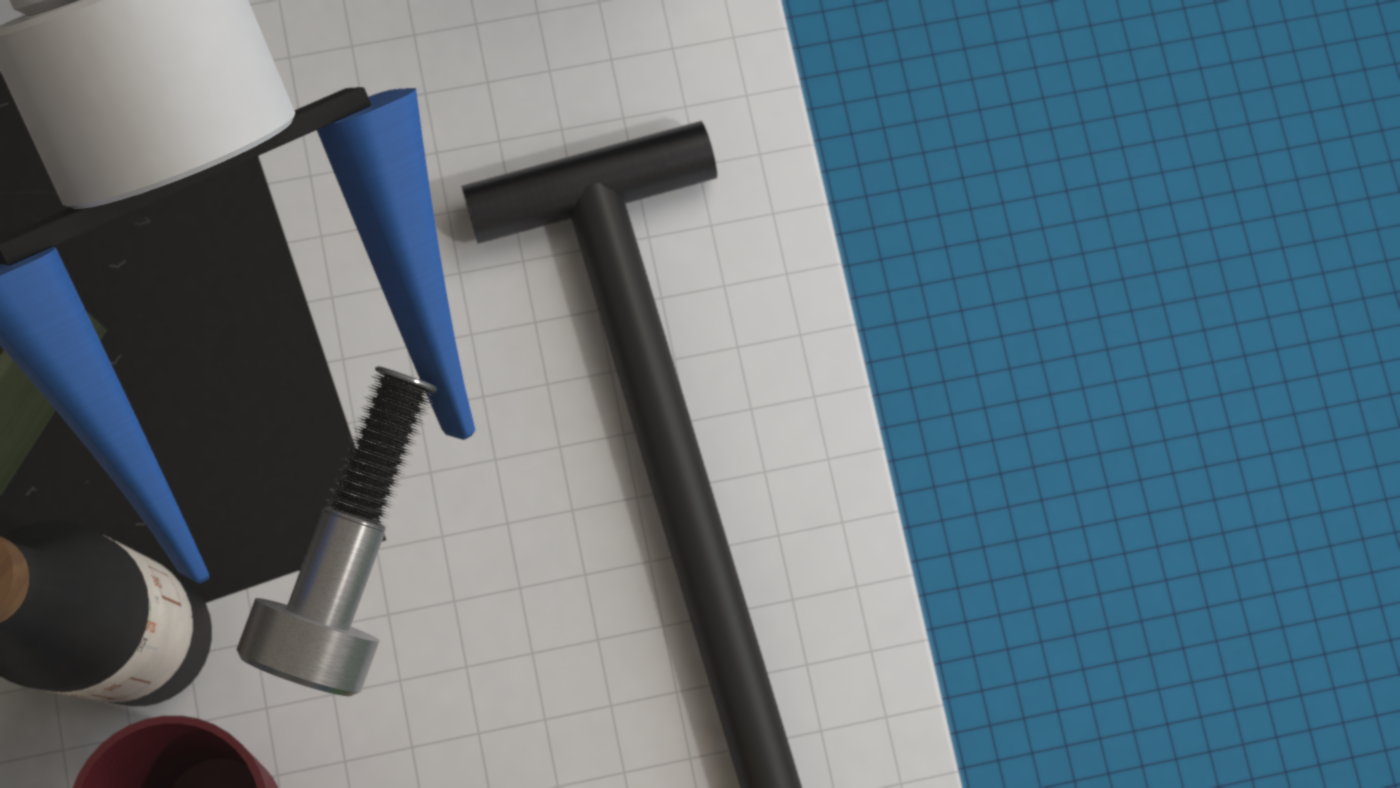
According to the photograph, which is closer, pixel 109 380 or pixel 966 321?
pixel 109 380

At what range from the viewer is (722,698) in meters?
0.820

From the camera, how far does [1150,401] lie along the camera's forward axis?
1759 mm

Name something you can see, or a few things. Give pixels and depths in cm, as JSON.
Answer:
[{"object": "hammer", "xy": [656, 405], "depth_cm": 83.9}]

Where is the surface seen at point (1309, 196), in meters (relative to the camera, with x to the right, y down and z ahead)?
(0.559, -0.181, 1.804)

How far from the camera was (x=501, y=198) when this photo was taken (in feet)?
2.802

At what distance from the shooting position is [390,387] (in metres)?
0.573

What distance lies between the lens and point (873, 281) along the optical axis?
1.771m

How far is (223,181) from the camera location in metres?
0.877

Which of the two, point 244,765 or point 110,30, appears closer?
point 110,30

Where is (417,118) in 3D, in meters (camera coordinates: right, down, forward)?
(-0.080, -0.078, 0.559)

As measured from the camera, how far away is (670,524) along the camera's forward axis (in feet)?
2.736

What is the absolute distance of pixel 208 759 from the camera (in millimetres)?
821

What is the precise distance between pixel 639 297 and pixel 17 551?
0.309 m

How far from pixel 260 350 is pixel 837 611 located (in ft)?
0.907

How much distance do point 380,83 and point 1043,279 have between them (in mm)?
998

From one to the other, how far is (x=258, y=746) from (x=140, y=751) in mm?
77

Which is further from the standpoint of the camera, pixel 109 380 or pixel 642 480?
pixel 642 480
